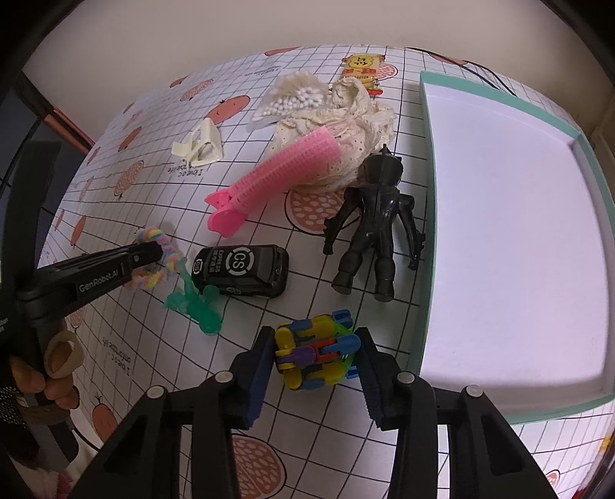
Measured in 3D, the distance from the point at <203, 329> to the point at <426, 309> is 14 centimeters.
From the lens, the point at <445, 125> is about 16 centimeters away.
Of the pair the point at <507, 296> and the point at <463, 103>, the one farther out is the point at <463, 103>.
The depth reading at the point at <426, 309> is 11 centimeters.
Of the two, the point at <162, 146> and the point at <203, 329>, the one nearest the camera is the point at <203, 329>.
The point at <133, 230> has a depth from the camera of 22 centimeters.
